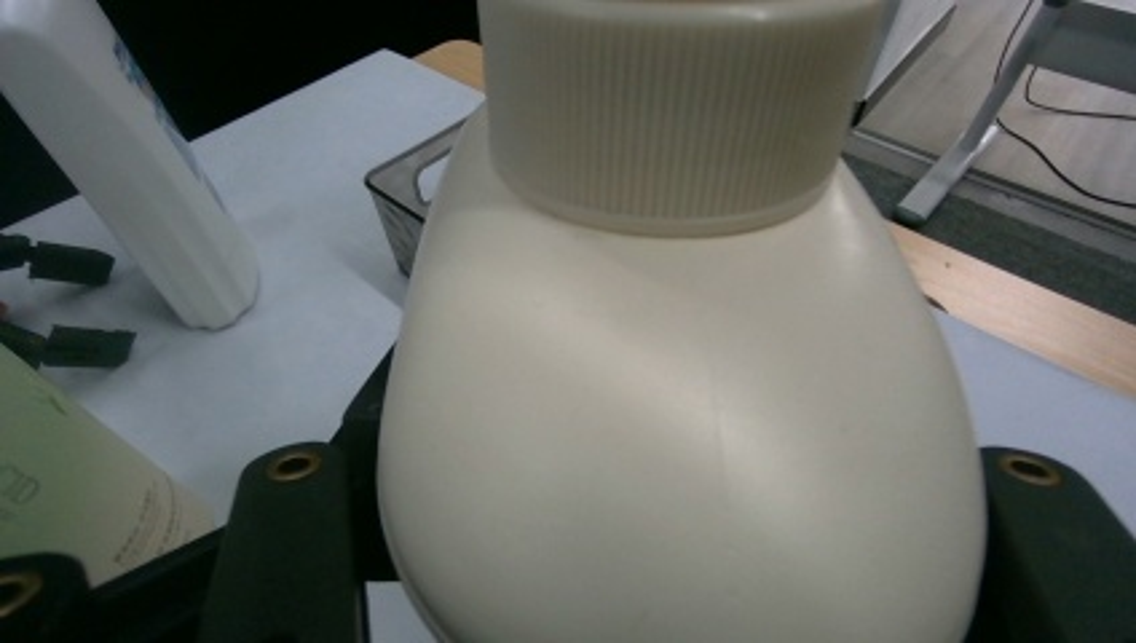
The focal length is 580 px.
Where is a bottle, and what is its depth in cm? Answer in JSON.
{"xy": [76, 89], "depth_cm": 25.3}
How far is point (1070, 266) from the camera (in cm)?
126.1
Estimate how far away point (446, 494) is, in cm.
6.3
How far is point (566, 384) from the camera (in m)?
0.063
